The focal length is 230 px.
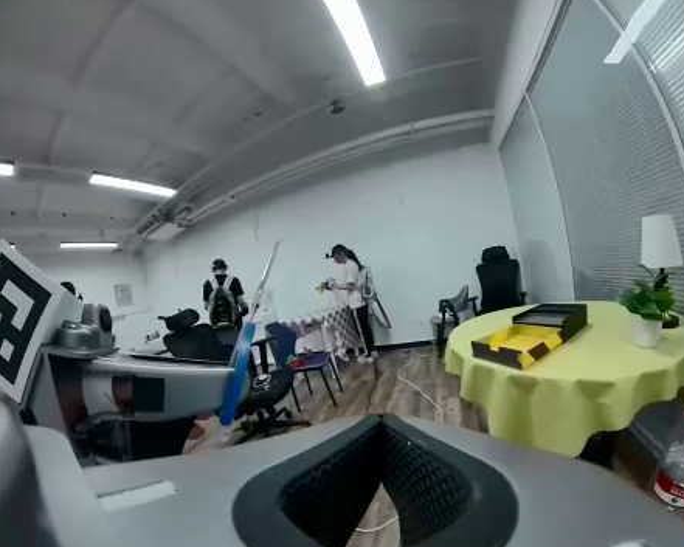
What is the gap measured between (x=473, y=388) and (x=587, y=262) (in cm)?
134.1

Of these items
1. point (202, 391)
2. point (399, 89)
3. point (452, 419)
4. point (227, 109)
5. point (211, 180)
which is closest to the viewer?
point (202, 391)

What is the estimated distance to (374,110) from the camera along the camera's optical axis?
2889mm

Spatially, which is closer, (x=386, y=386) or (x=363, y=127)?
(x=386, y=386)

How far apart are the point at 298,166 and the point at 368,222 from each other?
1223 millimetres

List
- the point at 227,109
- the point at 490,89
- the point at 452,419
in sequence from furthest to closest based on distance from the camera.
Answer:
the point at 227,109 > the point at 490,89 > the point at 452,419

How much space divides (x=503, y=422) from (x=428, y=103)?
138.32 inches

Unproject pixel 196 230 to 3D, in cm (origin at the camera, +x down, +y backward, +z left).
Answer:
(-95.9, -480.5, 315.5)

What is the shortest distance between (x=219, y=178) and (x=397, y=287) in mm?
3809

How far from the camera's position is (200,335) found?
1665 millimetres

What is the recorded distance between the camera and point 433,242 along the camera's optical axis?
290.0 cm

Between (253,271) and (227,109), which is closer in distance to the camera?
(227,109)

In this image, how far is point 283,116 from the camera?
3267 millimetres

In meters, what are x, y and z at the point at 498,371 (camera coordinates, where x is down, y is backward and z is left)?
(0.269, -0.521, -0.427)

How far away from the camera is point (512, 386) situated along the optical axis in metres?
0.472

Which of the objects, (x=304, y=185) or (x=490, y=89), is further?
(x=304, y=185)

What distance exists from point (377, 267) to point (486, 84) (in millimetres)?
2687

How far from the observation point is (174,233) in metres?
4.558

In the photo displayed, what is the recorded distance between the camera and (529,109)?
1.344 m

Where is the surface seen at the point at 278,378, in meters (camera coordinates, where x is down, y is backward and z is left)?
(0.757, -1.615, 0.481)

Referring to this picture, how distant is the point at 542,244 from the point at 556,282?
0.401m

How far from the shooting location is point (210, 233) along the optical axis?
15.082 feet

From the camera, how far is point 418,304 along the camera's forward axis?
9.871ft
